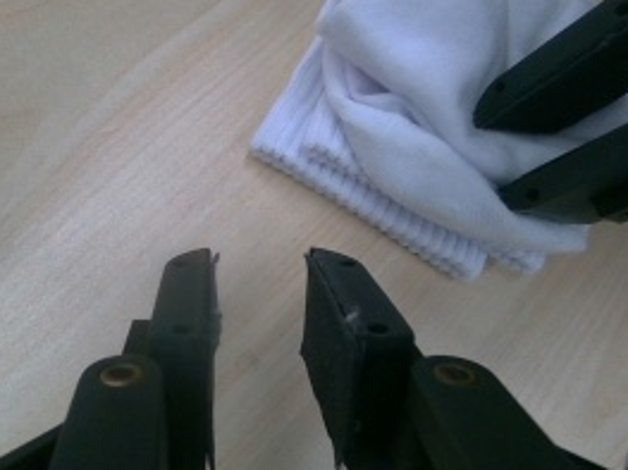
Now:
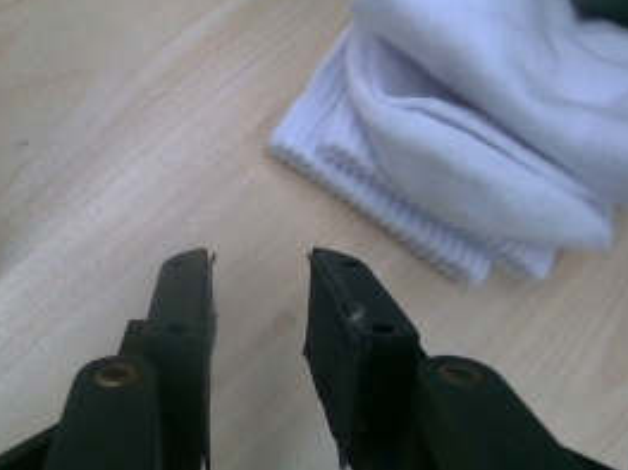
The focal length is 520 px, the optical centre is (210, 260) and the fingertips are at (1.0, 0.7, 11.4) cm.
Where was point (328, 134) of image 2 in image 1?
[309, 135]
